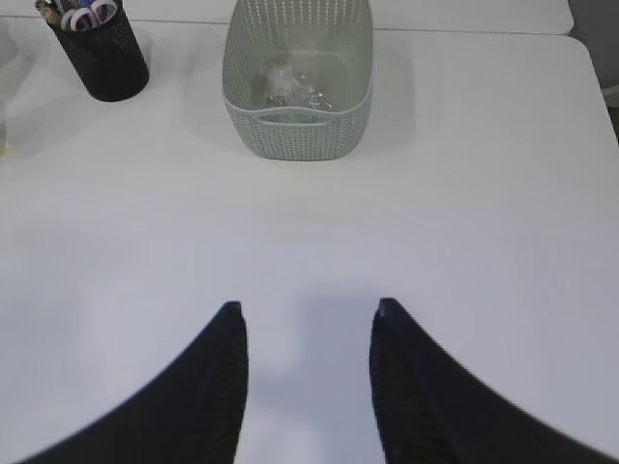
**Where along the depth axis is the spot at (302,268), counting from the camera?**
46.6 centimeters

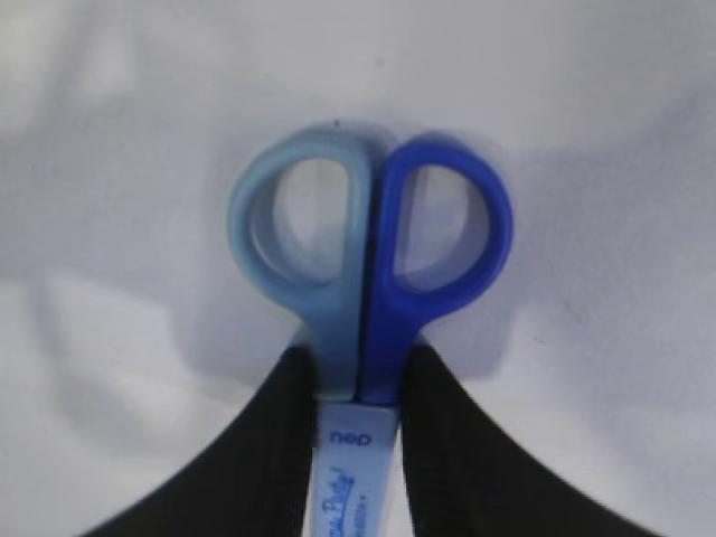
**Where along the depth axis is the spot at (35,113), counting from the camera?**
10.1 centimeters

